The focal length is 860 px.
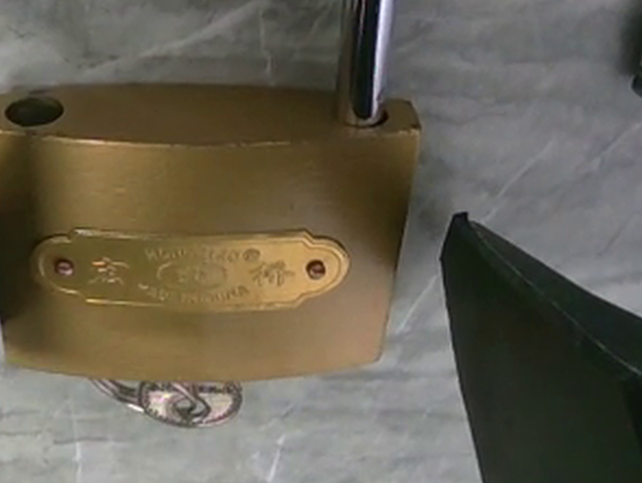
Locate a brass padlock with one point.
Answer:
(191, 245)

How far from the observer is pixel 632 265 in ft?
0.558

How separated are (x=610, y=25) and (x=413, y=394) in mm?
87

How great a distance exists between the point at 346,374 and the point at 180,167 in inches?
2.89

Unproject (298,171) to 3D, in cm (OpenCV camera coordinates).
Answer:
(-0.3, -1.0, 12.7)

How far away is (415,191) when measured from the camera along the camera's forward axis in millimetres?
153

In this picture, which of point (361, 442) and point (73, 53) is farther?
point (361, 442)

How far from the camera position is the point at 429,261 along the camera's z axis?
0.536 ft

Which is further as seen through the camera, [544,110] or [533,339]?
[544,110]

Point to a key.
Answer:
(169, 398)

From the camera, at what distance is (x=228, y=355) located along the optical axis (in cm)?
14.7

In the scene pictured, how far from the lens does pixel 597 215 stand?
161 millimetres

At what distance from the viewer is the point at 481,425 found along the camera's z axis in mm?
133

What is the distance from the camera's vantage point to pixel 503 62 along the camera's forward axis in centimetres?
13.8

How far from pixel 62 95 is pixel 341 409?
0.094 meters

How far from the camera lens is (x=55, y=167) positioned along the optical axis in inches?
4.81

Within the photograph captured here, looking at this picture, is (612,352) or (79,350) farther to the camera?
(79,350)

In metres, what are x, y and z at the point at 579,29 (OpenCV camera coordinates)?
(0.041, -0.033, 0.135)

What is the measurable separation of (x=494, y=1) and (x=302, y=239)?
4.7 cm
